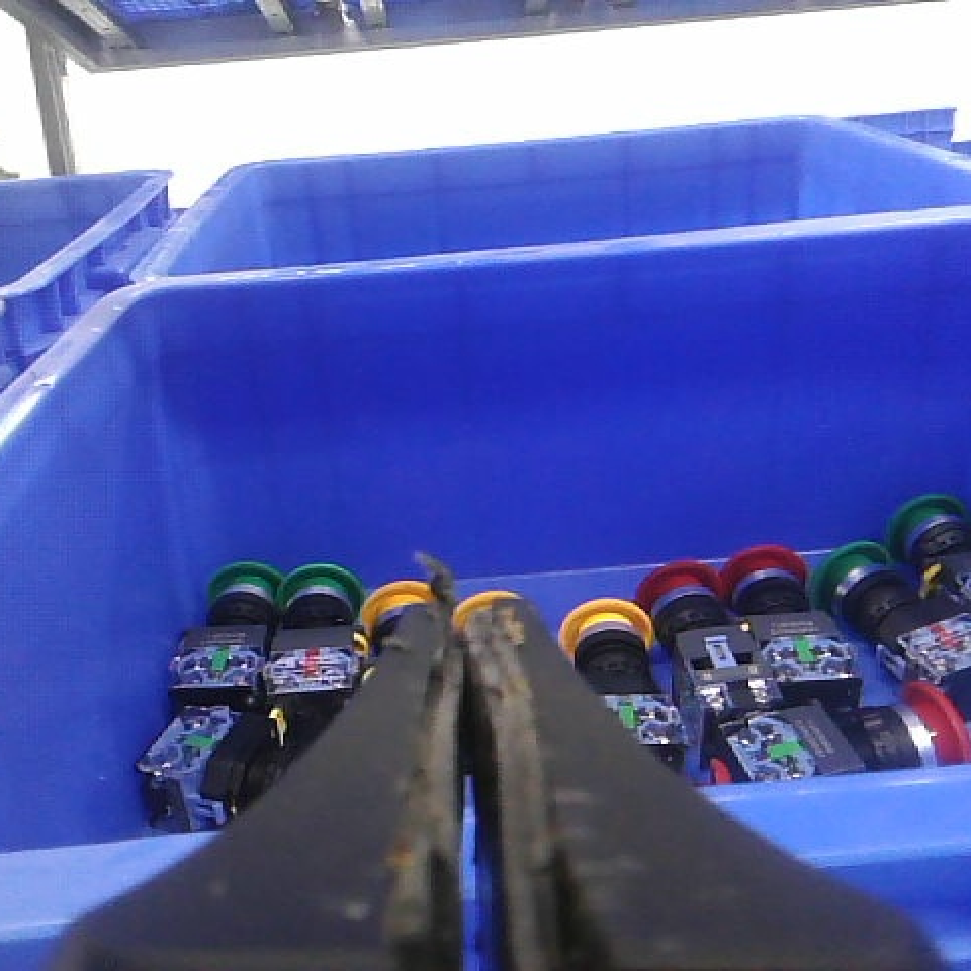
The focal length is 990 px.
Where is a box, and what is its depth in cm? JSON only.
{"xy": [779, 170], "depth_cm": 72.5}
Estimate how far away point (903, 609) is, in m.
0.40
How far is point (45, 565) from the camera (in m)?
0.29
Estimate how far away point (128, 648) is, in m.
0.35
